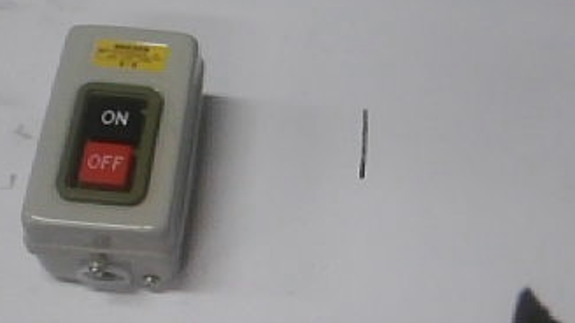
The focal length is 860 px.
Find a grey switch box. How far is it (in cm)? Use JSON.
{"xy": [111, 185], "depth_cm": 31.6}
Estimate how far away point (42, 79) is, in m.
0.405
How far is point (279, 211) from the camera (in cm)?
37.2
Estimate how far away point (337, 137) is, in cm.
39.4
